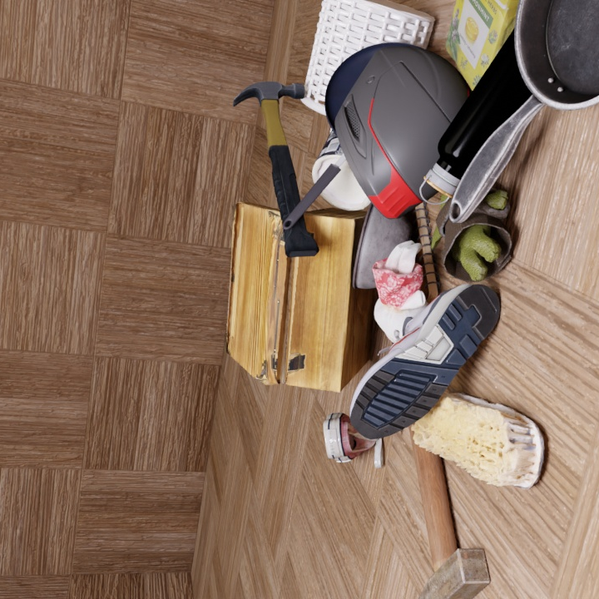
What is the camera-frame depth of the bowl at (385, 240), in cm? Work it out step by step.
Opposite edges: (377, 209), (355, 288)
Actual size parallel to the image plane ~ 12.4 cm
Size in pixels = sqrt((377 - 355)**2 + (288 - 209)**2) = 82 px
Focal length ~ 760 px
Distance = focal length * actual size / size in pixels = 760 * 12.4 / 82 = 114.9 cm
